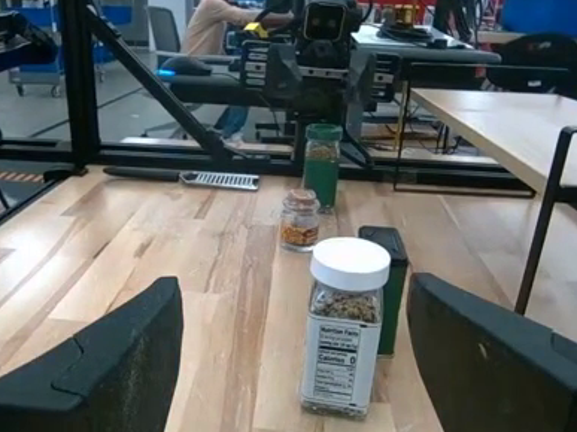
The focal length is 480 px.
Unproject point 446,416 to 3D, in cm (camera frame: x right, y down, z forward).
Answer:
(2.9, 3.7, 9.3)

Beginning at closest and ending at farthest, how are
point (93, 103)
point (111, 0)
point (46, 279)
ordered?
point (46, 279) < point (93, 103) < point (111, 0)

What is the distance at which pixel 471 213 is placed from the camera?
2.152ft

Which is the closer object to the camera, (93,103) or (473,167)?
(93,103)

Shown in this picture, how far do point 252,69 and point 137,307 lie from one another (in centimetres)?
51.3

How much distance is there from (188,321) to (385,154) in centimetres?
53.8

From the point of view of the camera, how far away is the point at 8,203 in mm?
613

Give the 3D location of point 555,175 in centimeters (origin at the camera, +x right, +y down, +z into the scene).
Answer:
(15.7, -2.4, 29.7)

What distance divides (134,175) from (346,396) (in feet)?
1.69

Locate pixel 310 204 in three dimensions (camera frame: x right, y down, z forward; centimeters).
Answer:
(2.2, -1.2, 50.9)

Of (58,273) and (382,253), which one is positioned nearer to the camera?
(382,253)

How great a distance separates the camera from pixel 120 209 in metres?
0.60

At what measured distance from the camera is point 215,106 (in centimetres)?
120.2

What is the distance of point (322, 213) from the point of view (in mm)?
626

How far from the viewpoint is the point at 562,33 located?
2384 mm

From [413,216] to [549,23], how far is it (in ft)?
7.37

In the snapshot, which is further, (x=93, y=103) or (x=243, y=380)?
(x=93, y=103)

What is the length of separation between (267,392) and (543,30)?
2625 millimetres

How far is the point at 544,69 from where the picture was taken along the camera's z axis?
2485mm

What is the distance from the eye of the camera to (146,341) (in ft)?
0.25

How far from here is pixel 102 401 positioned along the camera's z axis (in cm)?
6.1

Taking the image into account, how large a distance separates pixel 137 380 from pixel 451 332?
0.06 meters

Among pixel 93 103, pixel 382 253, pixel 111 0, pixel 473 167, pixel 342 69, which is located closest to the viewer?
pixel 382 253
